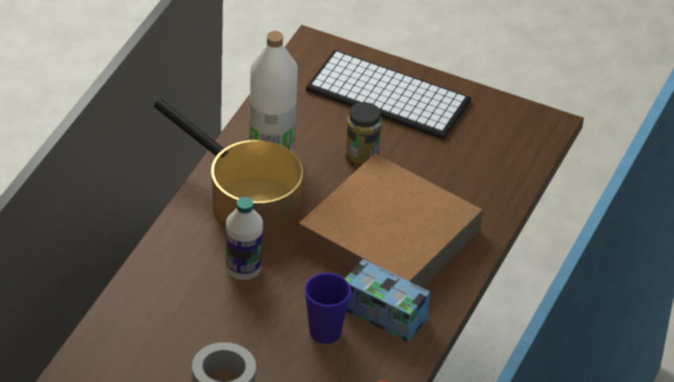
Looking through the camera, the box at (390, 223) is about 482 centimetres away.
In this image, the depth of the jar at (362, 133) is roughly 493 centimetres.
The segment joining the box at (390, 223) and the cup at (327, 306) has a length of 30 centimetres.
The point at (421, 250) is at a depth of 477 centimetres.
